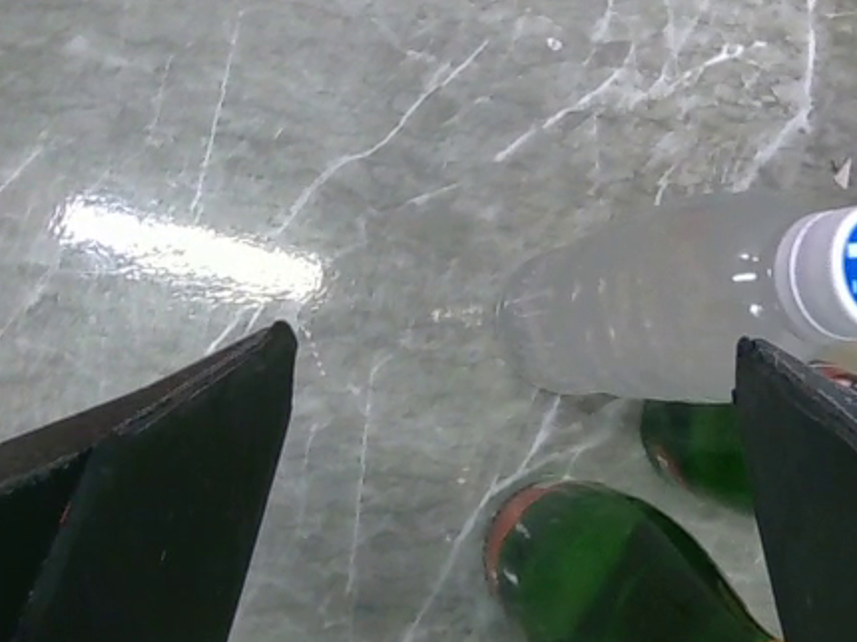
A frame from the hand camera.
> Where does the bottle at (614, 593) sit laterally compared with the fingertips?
My estimate is 2.8 cm right.
